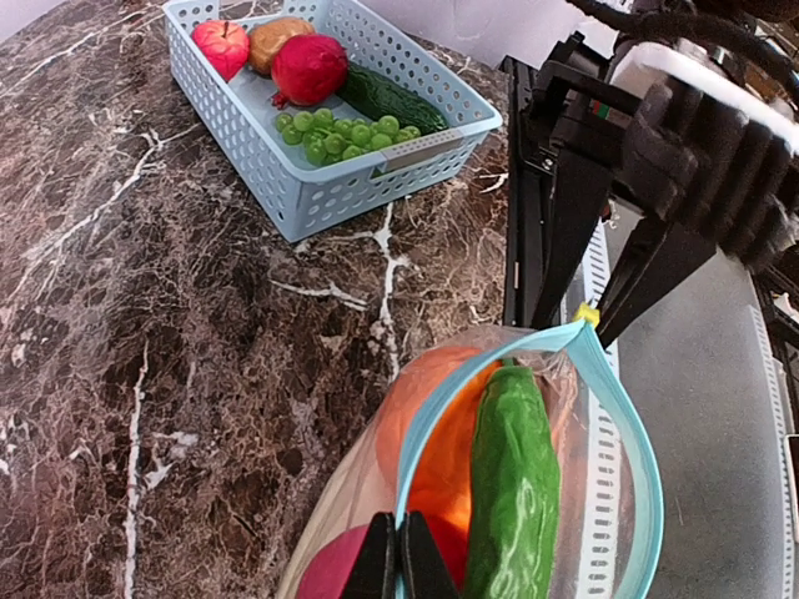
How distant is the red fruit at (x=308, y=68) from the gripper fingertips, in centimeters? 37.1
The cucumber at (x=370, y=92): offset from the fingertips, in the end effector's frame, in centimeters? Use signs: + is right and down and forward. [-2.3, -11.7, +37.5]
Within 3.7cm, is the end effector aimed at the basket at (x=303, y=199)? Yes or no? No
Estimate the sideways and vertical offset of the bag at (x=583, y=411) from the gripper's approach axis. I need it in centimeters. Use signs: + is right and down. [+15.4, +12.2]
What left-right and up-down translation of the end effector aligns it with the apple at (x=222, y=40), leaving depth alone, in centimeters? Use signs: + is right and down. [-16.1, -17.7]
